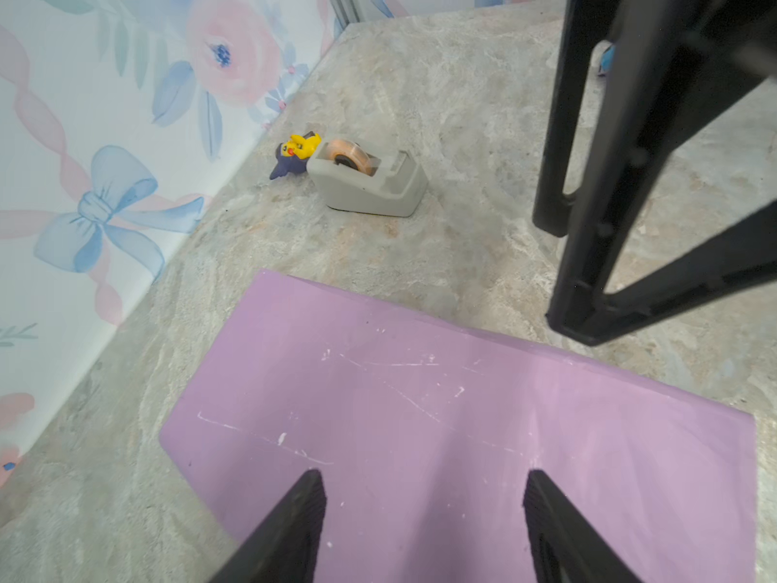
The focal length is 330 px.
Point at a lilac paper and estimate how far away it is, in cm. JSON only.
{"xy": [339, 383], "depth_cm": 18.4}
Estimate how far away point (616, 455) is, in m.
0.133
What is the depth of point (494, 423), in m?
0.152
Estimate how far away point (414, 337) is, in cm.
18.3
